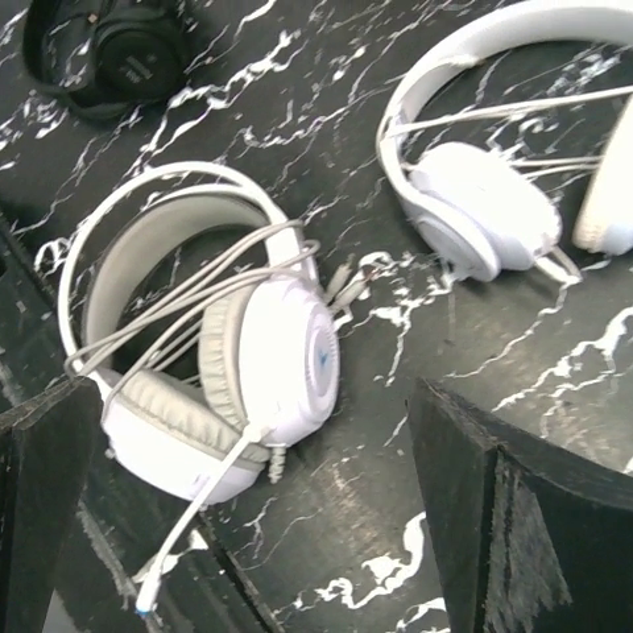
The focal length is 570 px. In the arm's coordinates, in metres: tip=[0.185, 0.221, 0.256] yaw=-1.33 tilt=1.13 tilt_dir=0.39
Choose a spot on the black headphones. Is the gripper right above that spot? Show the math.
Black headphones: at (137, 42)
Going straight down, the gripper lands at: (377, 428)
Error right in the image ≈ -0.153 m
Error up in the image ≈ 0.281 m
Image right, in the arm's axes = (cos(yaw), sin(yaw)) = (cos(-1.33), sin(-1.33)) = (0.238, -0.971)
Image up, in the arm's axes = (-sin(yaw), cos(yaw)) = (0.971, 0.238)
Move = error right * image right + error up * image up = -0.153 * (0.238, -0.971) + 0.281 * (0.971, 0.238) = (0.236, 0.215) m
Target = tip + move = (0.185, 0.221) + (0.236, 0.215) = (0.421, 0.436) m
Distance to move = sqrt(0.236^2 + 0.215^2) = 0.319 m
Lined up (within 0.02 m)? 0.319 >= 0.02, so no
